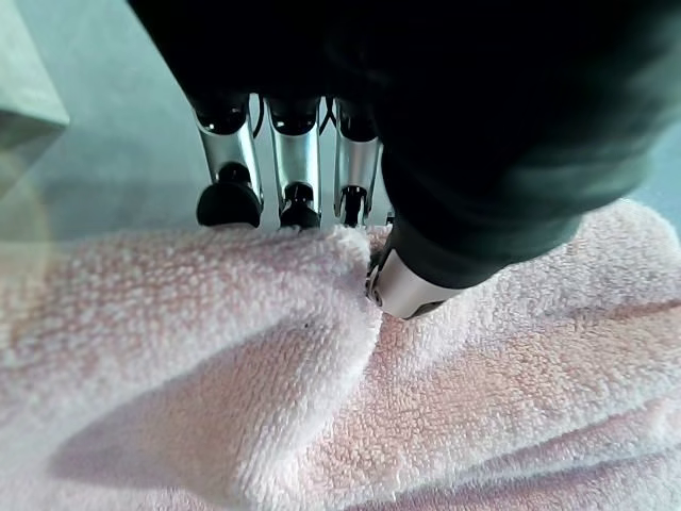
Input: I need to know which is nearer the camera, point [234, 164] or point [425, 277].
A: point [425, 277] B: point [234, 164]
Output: A
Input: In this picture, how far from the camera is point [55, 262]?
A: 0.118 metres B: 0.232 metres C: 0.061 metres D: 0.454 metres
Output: A
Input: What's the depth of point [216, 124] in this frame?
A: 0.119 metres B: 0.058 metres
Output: A
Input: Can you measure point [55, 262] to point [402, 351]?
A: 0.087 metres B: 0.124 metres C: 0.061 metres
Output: B
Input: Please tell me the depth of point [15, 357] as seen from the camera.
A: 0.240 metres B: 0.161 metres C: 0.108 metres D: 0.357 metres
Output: C
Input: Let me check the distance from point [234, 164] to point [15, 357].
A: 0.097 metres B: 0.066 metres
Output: A
